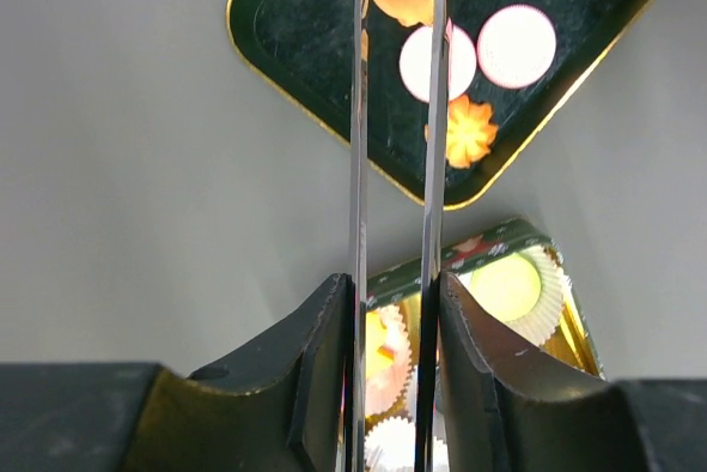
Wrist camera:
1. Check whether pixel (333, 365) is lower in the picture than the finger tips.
yes
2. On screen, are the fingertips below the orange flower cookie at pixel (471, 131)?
yes
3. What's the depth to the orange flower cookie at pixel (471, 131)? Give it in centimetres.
27.9 centimetres
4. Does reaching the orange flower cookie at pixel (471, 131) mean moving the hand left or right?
right
